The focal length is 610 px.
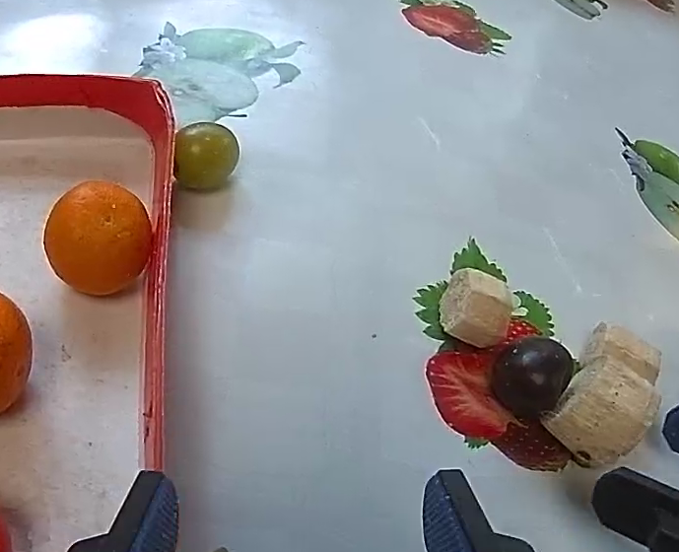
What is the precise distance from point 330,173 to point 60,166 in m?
0.110

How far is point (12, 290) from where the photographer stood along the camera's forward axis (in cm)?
18.2

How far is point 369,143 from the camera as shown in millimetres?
270

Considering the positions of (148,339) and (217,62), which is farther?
(217,62)

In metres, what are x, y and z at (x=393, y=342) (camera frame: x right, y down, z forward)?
(0.019, 0.023, 0.208)

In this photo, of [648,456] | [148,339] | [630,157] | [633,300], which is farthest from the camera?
[630,157]

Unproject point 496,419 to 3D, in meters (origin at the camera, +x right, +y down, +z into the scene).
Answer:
(0.054, 0.048, 0.199)

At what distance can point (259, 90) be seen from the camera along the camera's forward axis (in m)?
0.278

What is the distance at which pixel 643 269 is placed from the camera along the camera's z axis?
10.50 inches

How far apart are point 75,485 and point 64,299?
6.4 cm

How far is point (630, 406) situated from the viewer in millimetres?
177

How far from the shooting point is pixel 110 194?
0.179 meters

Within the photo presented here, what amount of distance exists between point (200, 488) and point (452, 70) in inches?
10.44

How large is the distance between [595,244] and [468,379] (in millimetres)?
110

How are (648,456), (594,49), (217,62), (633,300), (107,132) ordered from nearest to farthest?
(648,456)
(107,132)
(633,300)
(217,62)
(594,49)

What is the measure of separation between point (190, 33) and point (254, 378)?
204mm

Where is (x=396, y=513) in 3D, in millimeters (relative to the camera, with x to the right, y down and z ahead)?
(18, 70, 170)

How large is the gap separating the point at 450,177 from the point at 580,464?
0.136 metres

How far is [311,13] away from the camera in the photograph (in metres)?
0.336

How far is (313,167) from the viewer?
0.252m

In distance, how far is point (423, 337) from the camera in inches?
8.34

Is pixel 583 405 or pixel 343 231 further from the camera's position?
pixel 343 231

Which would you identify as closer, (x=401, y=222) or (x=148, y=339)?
(x=148, y=339)
